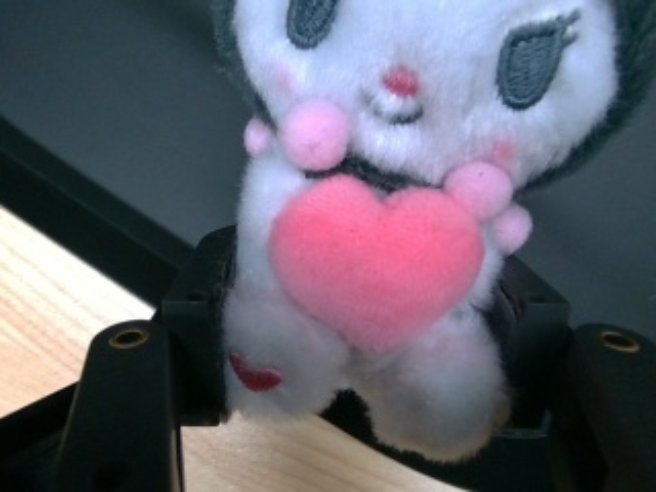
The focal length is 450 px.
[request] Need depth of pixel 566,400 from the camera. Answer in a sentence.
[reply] The depth of pixel 566,400 is 2.7 in.
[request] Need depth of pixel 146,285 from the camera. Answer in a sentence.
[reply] The depth of pixel 146,285 is 5.1 in.
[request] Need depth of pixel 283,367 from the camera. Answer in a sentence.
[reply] The depth of pixel 283,367 is 2.7 in.
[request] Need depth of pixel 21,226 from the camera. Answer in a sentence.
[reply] The depth of pixel 21,226 is 5.3 in.
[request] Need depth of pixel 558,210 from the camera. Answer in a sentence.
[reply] The depth of pixel 558,210 is 5.1 in.
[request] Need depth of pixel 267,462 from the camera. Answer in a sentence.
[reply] The depth of pixel 267,462 is 5.4 in.
